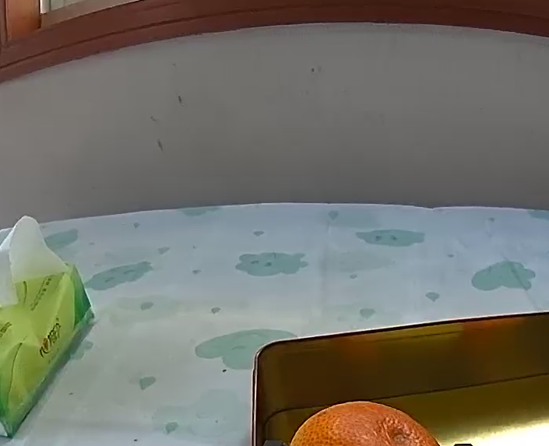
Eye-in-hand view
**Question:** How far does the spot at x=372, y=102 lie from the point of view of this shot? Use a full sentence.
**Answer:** Along the camera's viewing axis, the spot at x=372, y=102 is 25 in out.

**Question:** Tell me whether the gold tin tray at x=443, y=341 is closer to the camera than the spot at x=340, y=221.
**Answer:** yes

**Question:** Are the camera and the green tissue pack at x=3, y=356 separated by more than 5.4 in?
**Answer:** yes

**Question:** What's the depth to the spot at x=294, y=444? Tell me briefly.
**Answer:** The spot at x=294, y=444 is at a depth of 4 in.

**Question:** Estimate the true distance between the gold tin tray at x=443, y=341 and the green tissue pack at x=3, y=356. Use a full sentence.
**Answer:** The Euclidean distance from the gold tin tray at x=443, y=341 to the green tissue pack at x=3, y=356 measures 11 in.

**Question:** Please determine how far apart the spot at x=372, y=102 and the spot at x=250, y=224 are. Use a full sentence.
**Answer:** The distance of the spot at x=372, y=102 from the spot at x=250, y=224 is about 10 in.

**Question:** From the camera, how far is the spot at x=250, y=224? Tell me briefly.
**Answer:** The spot at x=250, y=224 sits 21 in from the camera.

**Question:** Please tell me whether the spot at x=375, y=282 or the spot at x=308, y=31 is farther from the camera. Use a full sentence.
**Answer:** In terms of distance to the camera, between the spot at x=375, y=282 and the spot at x=308, y=31 the larger belongs to the spot at x=308, y=31.

